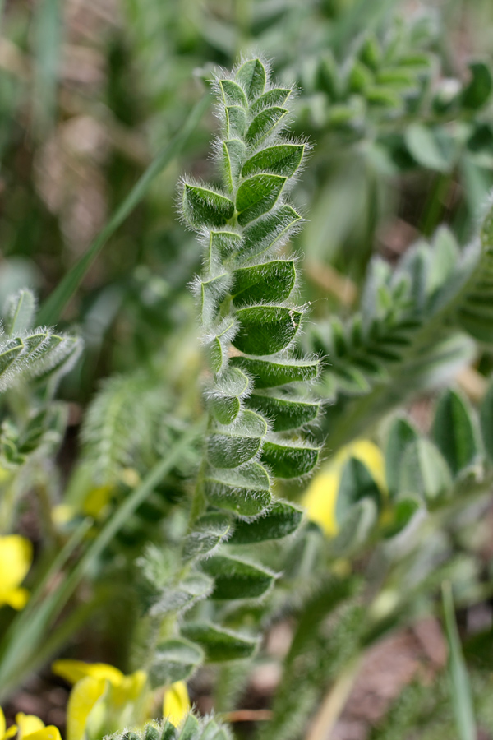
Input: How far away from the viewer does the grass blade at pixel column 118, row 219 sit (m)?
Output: 0.168 metres
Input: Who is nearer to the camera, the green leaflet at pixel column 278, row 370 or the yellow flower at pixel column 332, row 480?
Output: the green leaflet
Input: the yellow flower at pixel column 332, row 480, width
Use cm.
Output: 1.2 centimetres
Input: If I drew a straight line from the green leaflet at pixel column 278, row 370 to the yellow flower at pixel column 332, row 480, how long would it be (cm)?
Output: 8.0 centimetres
